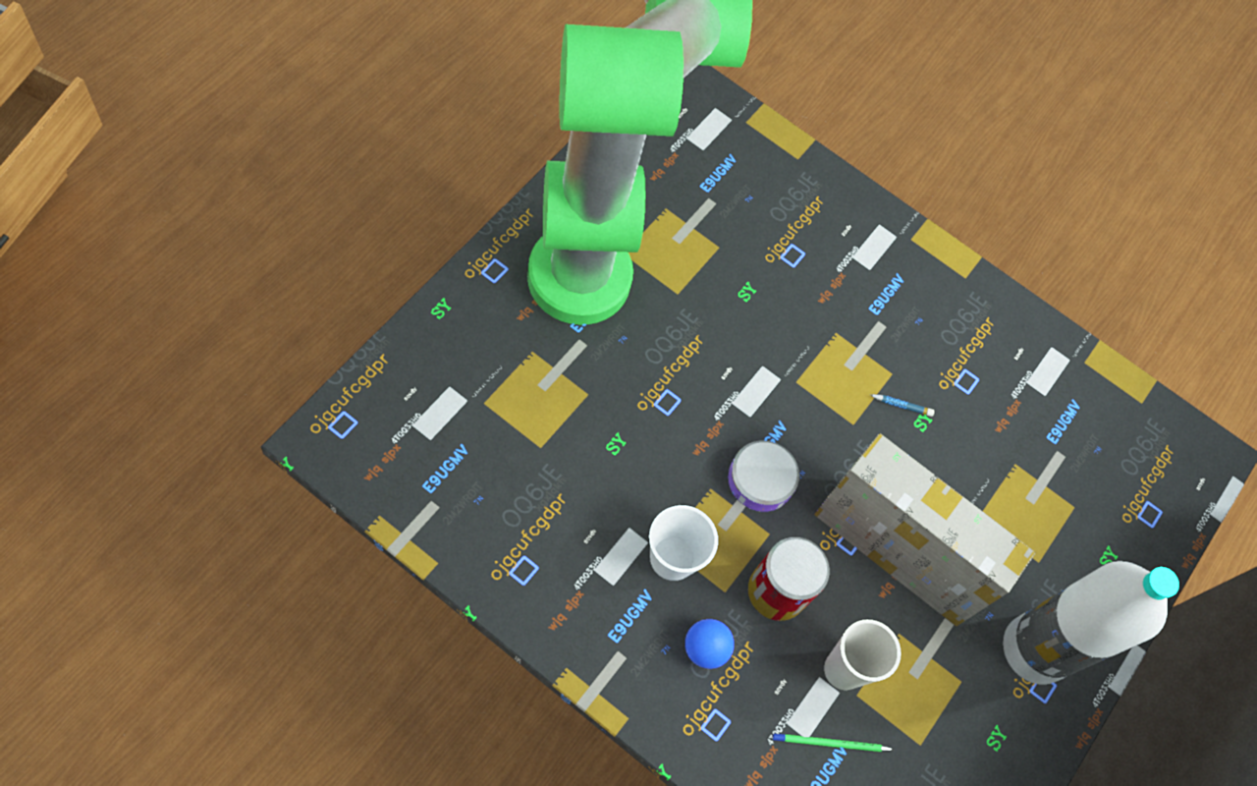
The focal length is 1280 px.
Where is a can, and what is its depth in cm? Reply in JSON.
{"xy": [763, 476], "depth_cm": 159.4}
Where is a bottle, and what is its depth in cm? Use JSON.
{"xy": [1089, 621], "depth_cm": 137.4}
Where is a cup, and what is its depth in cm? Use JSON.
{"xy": [682, 542], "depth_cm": 157.8}
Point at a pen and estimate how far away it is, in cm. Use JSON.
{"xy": [904, 405], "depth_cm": 168.8}
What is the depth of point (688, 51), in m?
1.380
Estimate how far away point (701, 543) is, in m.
1.545
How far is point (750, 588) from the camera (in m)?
1.550
